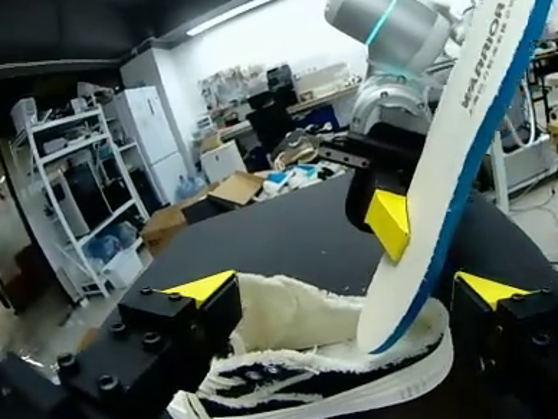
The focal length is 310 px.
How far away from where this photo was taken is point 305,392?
0.18m

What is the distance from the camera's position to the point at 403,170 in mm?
219

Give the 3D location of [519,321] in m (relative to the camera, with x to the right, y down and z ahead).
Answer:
(0.058, 0.032, 0.055)

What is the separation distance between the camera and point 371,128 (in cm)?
23.7

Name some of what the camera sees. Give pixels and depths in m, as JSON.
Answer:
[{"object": "insole", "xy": [466, 107], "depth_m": 0.101}]

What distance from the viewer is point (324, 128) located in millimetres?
1690

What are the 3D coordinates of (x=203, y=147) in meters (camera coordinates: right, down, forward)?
(-1.173, -0.900, 4.484)

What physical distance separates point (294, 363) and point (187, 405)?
122mm

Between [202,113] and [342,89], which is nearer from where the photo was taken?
[342,89]

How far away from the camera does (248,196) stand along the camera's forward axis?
61.44 inches

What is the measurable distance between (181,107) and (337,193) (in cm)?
481.4

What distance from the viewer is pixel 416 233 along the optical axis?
13.8cm

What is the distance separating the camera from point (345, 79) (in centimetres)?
428.5

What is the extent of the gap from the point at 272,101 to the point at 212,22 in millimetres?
2146

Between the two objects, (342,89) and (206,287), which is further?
(342,89)

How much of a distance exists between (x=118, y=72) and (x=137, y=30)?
2.587ft

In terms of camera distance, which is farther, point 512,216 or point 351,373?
point 512,216

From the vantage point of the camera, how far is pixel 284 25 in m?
4.18
